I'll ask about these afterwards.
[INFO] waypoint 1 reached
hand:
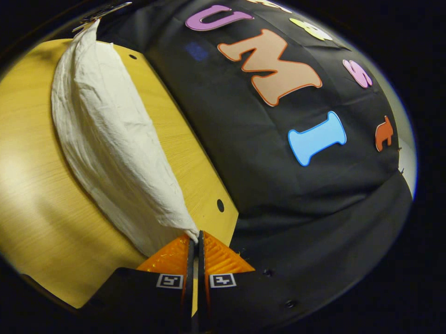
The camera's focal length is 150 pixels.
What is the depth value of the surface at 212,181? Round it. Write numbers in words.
fifty-seven centimetres
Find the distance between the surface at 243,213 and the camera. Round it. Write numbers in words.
seventy-one centimetres
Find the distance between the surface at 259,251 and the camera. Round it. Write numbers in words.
sixty-four centimetres
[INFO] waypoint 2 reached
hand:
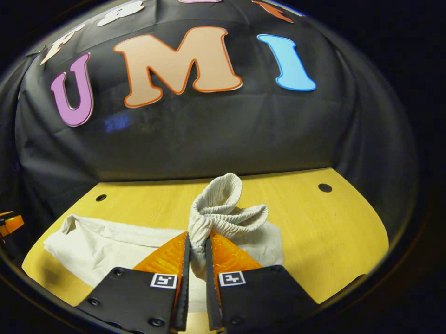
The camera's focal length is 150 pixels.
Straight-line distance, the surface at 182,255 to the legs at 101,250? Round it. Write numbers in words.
thirty-five centimetres
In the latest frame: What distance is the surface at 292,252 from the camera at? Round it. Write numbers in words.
twenty-five centimetres
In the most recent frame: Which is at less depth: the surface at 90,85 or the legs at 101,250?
the legs at 101,250
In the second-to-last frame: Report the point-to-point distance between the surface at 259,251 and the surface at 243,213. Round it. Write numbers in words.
twenty-five centimetres
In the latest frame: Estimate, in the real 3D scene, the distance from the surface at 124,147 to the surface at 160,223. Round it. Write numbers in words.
thirty-two centimetres
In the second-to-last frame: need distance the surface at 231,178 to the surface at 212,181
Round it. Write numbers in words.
eleven centimetres
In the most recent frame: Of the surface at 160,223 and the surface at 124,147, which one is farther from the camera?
the surface at 124,147
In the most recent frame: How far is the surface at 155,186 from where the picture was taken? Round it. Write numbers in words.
fifty-four centimetres
